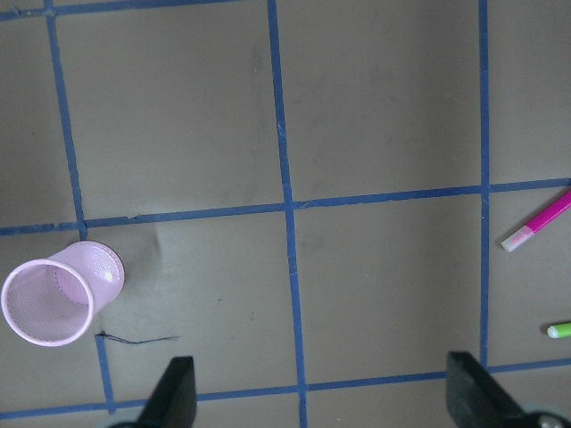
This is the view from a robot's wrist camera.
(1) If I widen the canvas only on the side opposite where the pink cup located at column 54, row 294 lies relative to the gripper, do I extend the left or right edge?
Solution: right
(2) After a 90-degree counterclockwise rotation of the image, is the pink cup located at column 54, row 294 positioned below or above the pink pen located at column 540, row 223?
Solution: below
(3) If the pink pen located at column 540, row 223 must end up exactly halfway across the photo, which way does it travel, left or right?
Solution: left
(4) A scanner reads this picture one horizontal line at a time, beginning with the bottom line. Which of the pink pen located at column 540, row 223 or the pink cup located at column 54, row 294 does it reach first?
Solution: the pink cup
